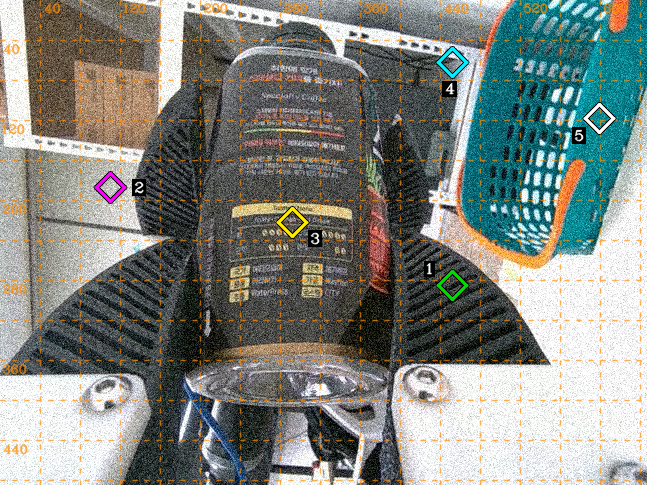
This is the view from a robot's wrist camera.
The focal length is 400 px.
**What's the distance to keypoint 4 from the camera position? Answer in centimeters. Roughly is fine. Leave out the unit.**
111

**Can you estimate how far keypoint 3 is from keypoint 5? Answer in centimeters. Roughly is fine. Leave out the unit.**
43

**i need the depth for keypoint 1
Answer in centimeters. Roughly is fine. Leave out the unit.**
9

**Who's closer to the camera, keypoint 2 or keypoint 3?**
keypoint 3

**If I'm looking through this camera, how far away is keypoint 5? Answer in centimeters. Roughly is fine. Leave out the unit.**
39

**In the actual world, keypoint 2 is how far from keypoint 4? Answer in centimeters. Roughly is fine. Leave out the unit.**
223

